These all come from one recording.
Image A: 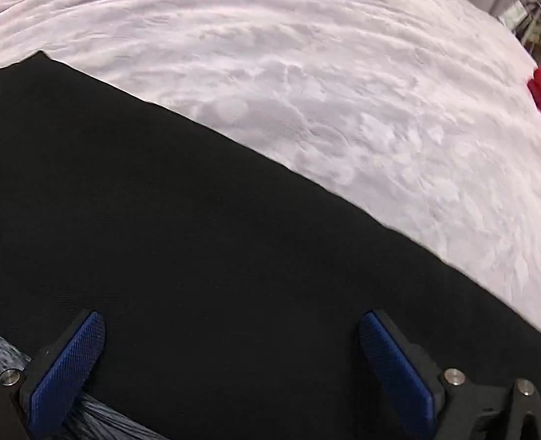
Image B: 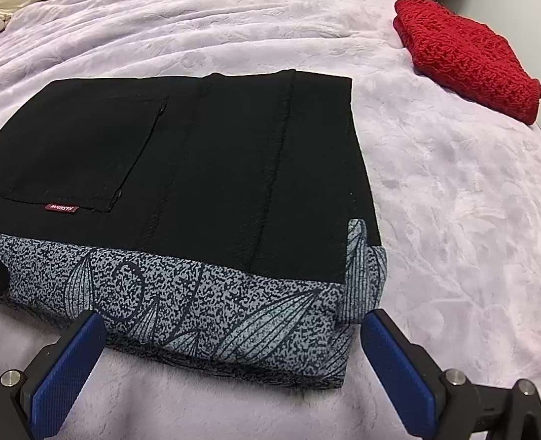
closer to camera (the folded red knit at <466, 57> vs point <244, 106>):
point <244, 106>
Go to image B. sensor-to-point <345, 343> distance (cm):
12.4
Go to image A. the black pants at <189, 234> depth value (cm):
12.9
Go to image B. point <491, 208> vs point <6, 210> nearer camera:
point <6, 210>
